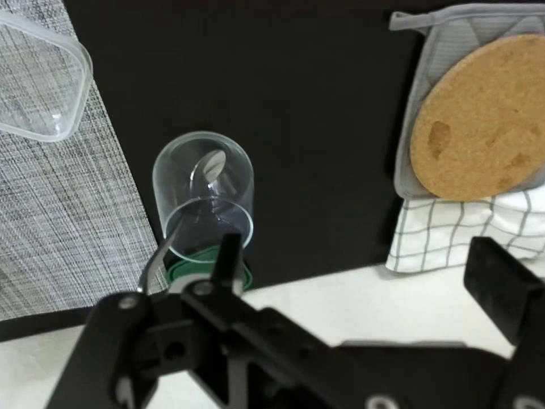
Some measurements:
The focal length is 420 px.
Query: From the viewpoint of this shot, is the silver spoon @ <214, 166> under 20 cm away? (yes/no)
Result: No
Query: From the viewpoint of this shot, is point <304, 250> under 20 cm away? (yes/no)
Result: No
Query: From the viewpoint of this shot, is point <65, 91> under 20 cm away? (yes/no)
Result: No
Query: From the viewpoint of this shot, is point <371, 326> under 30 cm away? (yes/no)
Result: No
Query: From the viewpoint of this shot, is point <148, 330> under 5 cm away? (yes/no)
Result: No
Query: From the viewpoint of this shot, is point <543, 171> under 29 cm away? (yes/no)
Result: No
